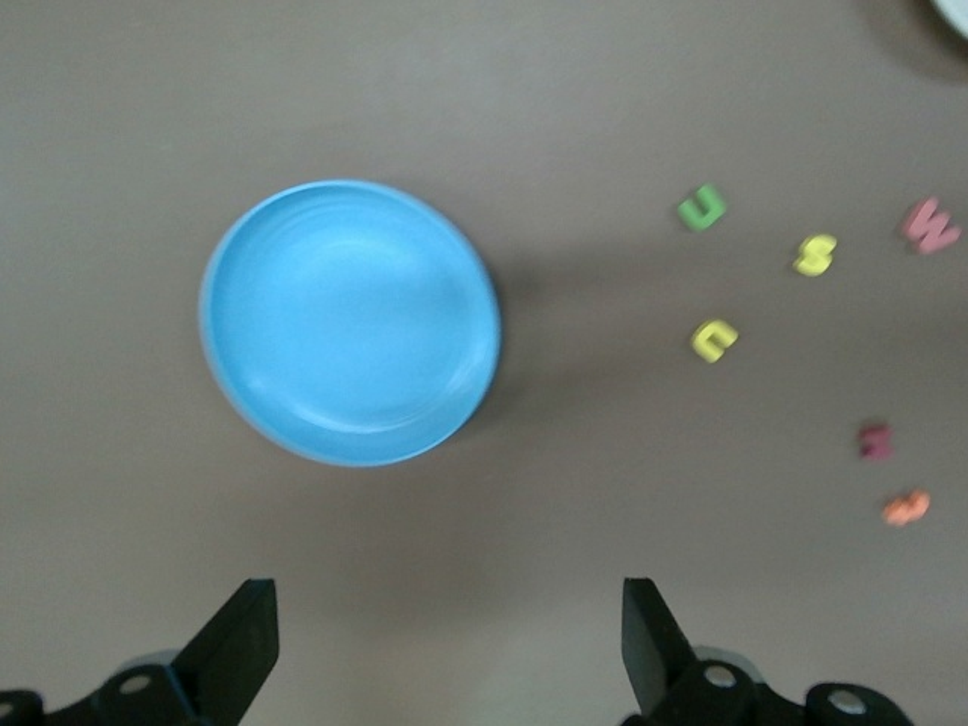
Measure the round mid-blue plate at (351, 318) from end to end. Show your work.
Real size ~ 19.9 cm
Endpoints: (200, 322), (499, 322)
Apparent size = 499 - 200 = 299 px
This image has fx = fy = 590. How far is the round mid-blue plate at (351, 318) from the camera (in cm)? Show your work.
Distance from the camera = focal length * real size / apparent size = 590 * 19.9 / 299 = 39.3 cm
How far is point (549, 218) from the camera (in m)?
0.391
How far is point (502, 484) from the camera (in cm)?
45.7
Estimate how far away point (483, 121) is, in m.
0.371
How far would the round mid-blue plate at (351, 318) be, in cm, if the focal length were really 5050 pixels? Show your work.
Distance from the camera = focal length * real size / apparent size = 5050 * 19.9 / 299 = 336.1 cm
